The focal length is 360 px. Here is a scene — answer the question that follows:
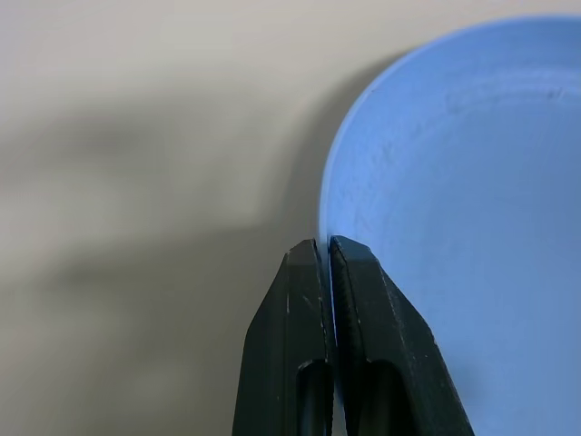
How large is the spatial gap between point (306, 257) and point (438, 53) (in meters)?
0.093

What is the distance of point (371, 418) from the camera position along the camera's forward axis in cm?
6.4

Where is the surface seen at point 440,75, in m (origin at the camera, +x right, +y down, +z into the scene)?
(0.055, -0.052, 0.129)

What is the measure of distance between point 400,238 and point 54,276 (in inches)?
4.41

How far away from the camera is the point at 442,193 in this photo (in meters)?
0.124

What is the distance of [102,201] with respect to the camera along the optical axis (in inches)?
4.88

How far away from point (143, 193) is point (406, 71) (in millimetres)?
101

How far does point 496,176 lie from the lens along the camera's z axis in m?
0.128

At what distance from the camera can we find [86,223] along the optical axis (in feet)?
0.396

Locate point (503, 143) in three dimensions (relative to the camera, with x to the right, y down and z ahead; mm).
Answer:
(80, -28, 132)

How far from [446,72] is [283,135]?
0.063 metres

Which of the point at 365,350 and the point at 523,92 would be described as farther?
the point at 523,92

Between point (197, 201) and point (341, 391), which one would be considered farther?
point (197, 201)

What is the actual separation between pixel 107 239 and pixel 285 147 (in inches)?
2.72

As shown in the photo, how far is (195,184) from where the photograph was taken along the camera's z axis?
12.7 centimetres

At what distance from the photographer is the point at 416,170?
126 mm

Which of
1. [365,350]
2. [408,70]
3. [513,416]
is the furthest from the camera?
[408,70]

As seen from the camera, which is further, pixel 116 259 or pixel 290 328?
pixel 116 259

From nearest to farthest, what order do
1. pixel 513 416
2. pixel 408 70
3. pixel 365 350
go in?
pixel 365 350
pixel 513 416
pixel 408 70

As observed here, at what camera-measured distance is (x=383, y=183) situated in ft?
0.398

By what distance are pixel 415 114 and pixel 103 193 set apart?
11.4cm

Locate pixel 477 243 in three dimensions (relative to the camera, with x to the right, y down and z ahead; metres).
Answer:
(0.061, 0.008, 0.117)

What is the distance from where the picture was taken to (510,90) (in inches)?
5.37
